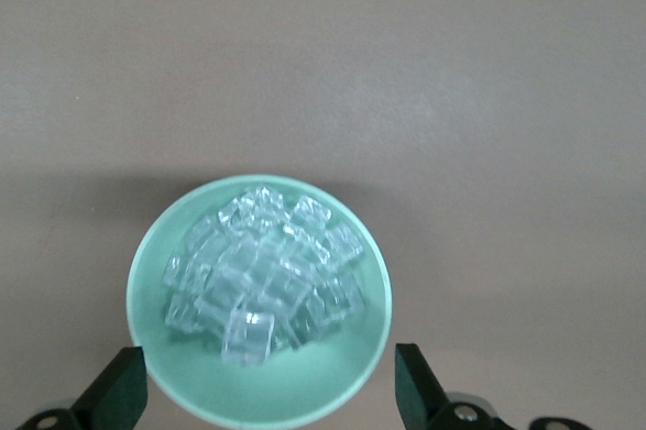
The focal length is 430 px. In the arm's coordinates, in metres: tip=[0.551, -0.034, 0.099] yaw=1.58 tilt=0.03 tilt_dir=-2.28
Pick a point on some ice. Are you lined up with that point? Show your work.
Ice: pixel (263, 274)
Where the gripper would land: (280, 292)
Error right in the picture ≈ -0.009 m
Error up in the picture ≈ 0.010 m
Picture right, in the arm's axes = (cos(yaw), sin(yaw)) = (cos(1.58), sin(1.58)) = (-0.009, 1.000)
Picture up, in the arm's axes = (-sin(yaw), cos(yaw)) = (-1.000, -0.009)
Move = error right × picture right + error up × picture up = -0.009 × (-0.009, 1.000) + 0.010 × (-1.000, -0.009) = (-0.010, -0.009) m
Goal = tip + move = (0.551, -0.034) + (-0.010, -0.009) = (0.541, -0.043) m
Distance to move = √((-0.010)² + (-0.009)²) = 0.013 m
Lined up (within 0.02 m)? 0.013 < 0.02, so yes
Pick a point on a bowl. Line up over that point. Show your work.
Bowl: pixel (274, 401)
Where the gripper would land: (280, 292)
Error right in the picture ≈ -0.004 m
Error up in the picture ≈ -0.059 m
Picture right, in the arm's axes = (cos(yaw), sin(yaw)) = (cos(1.58), sin(1.58)) = (-0.009, 1.000)
Picture up, in the arm's axes = (-sin(yaw), cos(yaw)) = (-1.000, -0.009)
Move = error right × picture right + error up × picture up = -0.004 × (-0.009, 1.000) + (-0.059) × (-1.000, -0.009) = (0.059, -0.003) m
Goal = tip + move = (0.551, -0.034) + (0.059, -0.003) = (0.610, -0.037) m
Distance to move = √(0.059² + (-0.003)²) = 0.059 m
Lined up before moving (within 0.02 m)? 0.059 ≥ 0.02, so no
